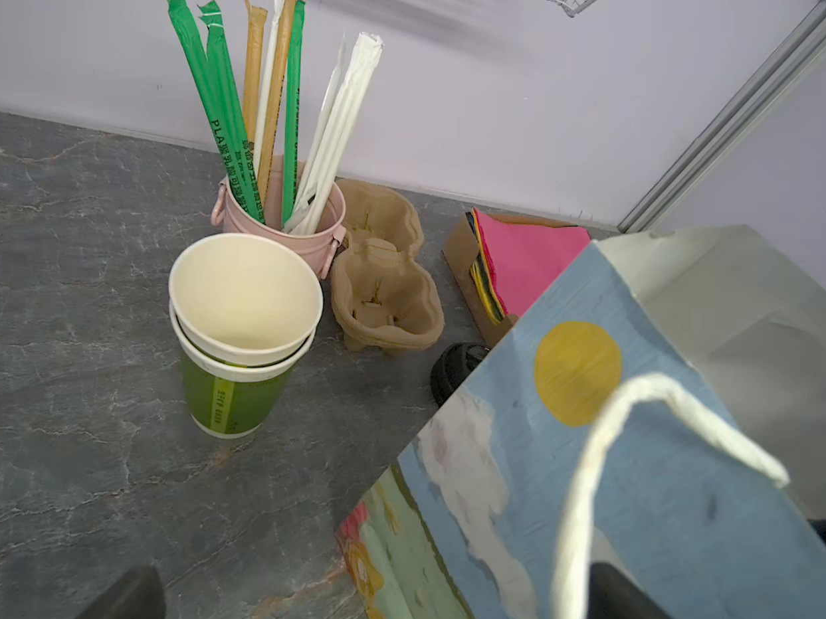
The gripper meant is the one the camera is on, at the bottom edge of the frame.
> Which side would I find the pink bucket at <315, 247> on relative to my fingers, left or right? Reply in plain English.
Left for the pink bucket.
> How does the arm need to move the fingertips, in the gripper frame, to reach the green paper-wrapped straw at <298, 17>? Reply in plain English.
Roughly 4.2 centimeters to the left, 13.8 centimeters up and 33.6 centimeters forward.
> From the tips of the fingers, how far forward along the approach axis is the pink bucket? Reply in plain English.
Around 27.6 centimeters forward.
